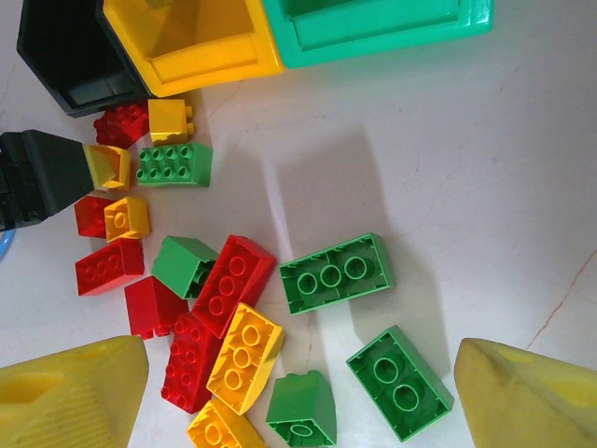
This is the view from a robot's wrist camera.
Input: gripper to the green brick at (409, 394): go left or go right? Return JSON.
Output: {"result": "right"}
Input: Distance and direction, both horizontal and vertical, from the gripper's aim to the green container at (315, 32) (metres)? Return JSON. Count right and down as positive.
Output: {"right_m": 0.008, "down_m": -0.077}
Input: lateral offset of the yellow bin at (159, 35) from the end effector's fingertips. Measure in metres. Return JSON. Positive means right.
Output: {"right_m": -0.112}
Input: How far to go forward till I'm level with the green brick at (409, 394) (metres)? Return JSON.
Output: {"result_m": 0.062}
